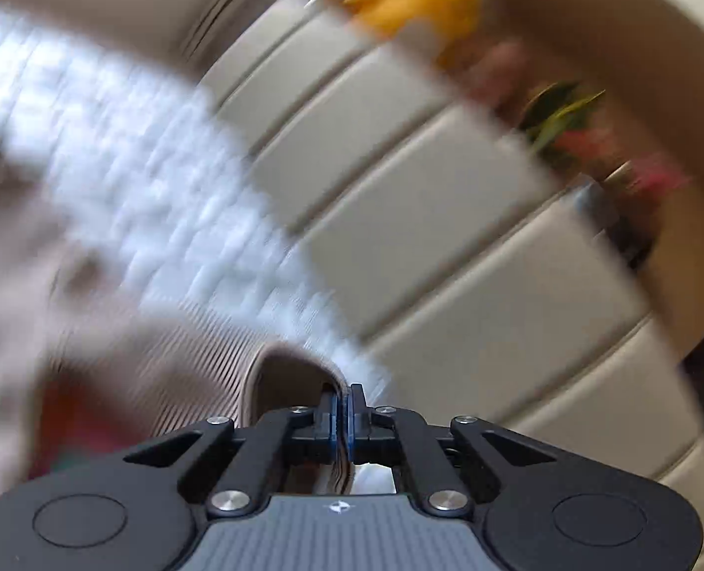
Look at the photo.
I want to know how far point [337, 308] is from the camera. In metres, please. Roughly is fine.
Somewhere near 0.50 metres.
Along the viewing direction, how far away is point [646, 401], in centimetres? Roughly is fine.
32 centimetres from the camera.
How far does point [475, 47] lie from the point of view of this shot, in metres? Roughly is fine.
Depth: 0.82 metres.
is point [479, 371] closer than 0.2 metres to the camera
no
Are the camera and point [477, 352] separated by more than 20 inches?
no
